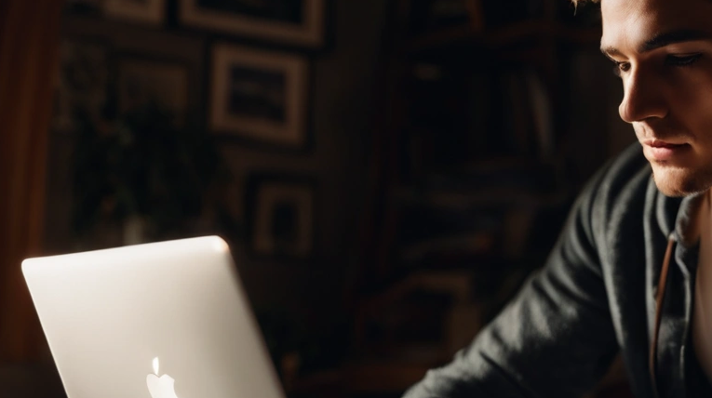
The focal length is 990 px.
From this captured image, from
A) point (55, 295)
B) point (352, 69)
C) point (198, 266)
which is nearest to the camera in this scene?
point (198, 266)

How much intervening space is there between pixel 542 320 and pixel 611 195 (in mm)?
224

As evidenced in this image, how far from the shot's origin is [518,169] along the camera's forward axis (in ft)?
9.76

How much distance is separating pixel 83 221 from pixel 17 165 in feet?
0.77

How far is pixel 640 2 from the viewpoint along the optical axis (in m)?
1.21

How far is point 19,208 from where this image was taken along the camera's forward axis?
2.78 m

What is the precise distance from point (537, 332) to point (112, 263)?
2.80 feet

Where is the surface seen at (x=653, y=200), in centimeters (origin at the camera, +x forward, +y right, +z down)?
(143, 44, 0)

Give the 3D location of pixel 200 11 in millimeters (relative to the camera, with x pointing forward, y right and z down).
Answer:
(3299, -505, -615)

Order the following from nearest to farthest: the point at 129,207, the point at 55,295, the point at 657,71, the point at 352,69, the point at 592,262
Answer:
the point at 55,295
the point at 657,71
the point at 592,262
the point at 129,207
the point at 352,69

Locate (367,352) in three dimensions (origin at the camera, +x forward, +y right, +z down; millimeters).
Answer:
(3155, 38, 488)

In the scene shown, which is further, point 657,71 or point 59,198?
point 59,198

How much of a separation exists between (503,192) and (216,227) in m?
0.91

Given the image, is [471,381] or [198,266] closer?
[198,266]

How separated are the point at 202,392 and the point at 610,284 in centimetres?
88

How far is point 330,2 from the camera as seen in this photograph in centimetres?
354

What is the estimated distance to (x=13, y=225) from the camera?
2.76 meters

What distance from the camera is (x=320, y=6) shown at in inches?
138

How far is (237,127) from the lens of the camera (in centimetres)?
333

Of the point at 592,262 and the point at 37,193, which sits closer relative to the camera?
the point at 592,262

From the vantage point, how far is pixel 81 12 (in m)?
3.08

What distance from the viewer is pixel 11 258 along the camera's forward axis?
2.75 m

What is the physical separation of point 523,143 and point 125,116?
47.7 inches
